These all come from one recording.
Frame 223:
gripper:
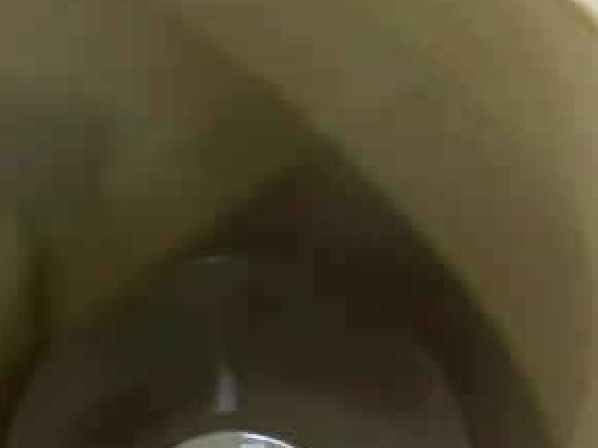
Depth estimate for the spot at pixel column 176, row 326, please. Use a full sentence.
The spot at pixel column 176, row 326 has a depth from the camera of 14.7 cm.
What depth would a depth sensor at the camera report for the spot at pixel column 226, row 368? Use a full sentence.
By my estimate, the spot at pixel column 226, row 368 is 14.7 cm from the camera.
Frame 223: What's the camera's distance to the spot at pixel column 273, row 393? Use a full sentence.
The spot at pixel column 273, row 393 sits 14.6 cm from the camera.
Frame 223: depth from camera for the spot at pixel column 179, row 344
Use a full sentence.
The picture puts the spot at pixel column 179, row 344 at a depth of 14.6 cm.
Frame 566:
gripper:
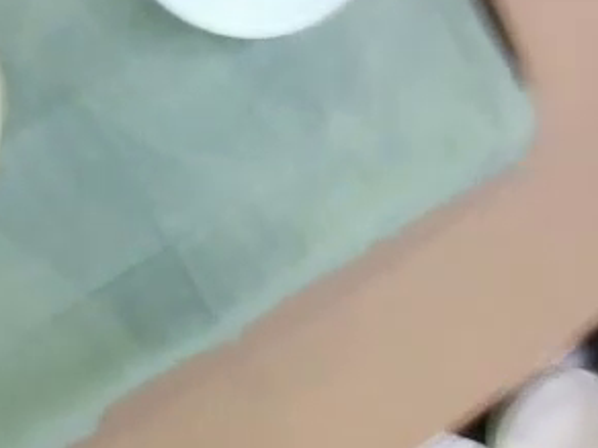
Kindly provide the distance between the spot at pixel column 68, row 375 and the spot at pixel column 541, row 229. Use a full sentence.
The straight-line distance between the spot at pixel column 68, row 375 and the spot at pixel column 541, row 229 is 29.1 cm.
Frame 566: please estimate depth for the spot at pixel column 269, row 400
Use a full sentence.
The z-distance from the camera to the spot at pixel column 269, row 400 is 41.3 cm.
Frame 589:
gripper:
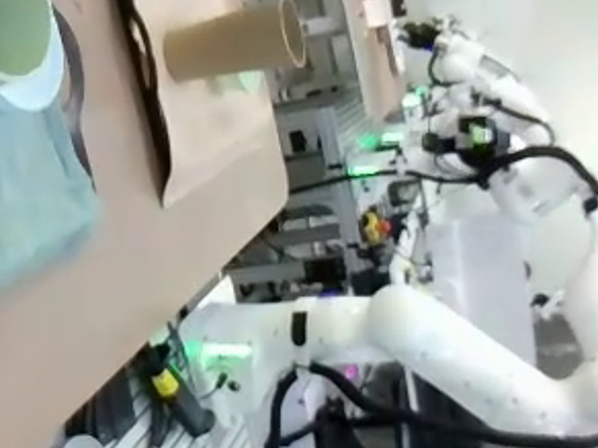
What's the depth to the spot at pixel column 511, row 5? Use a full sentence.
From where the picture was taken, the spot at pixel column 511, row 5 is about 474.3 cm away.
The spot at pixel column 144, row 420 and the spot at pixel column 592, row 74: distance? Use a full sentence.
A straight line from the spot at pixel column 144, row 420 to the spot at pixel column 592, row 74 would be 446.6 cm long.
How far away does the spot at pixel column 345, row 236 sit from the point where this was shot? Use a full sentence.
The camera's distance to the spot at pixel column 345, row 236 comes out to 265.1 cm.
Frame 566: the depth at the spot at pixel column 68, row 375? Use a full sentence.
The spot at pixel column 68, row 375 has a depth from the camera of 35.5 cm.
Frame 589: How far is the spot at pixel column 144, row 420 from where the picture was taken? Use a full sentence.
The distance between the lens and the spot at pixel column 144, row 420 is 101.6 cm.
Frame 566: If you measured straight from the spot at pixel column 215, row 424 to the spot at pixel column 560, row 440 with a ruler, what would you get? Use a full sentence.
The real-world distance between the spot at pixel column 215, row 424 and the spot at pixel column 560, row 440 is approximately 36.5 cm.
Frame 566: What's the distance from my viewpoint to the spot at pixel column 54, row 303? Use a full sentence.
The z-distance from the camera to the spot at pixel column 54, row 303 is 35.7 cm.
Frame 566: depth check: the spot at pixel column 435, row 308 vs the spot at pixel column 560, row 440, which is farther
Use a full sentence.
Checking the spot at pixel column 435, row 308 against the spot at pixel column 560, row 440, the farther from the camera turns out to be the spot at pixel column 560, row 440.
